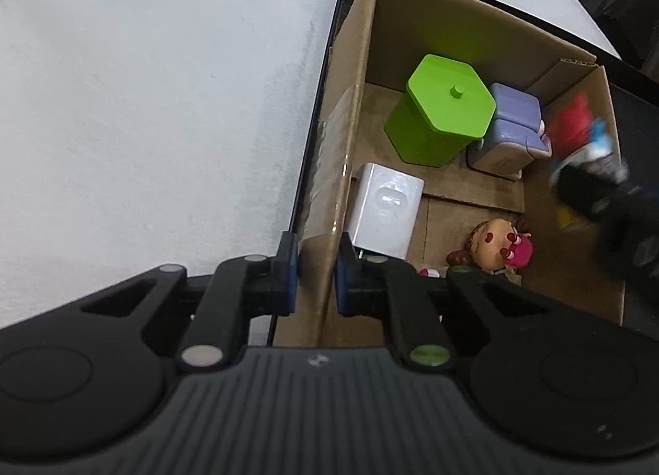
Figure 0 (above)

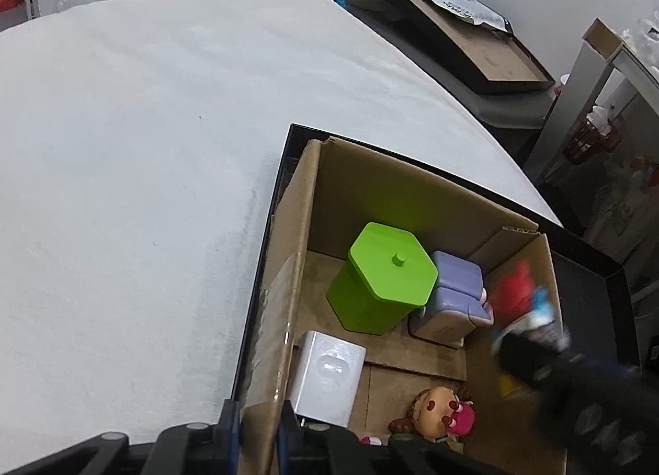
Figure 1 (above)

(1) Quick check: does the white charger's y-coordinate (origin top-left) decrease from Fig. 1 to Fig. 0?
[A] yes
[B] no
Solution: [A] yes
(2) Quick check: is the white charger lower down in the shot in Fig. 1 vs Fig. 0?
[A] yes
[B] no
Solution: [A] yes
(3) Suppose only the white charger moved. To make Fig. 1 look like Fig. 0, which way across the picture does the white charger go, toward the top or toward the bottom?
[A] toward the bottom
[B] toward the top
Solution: [B] toward the top
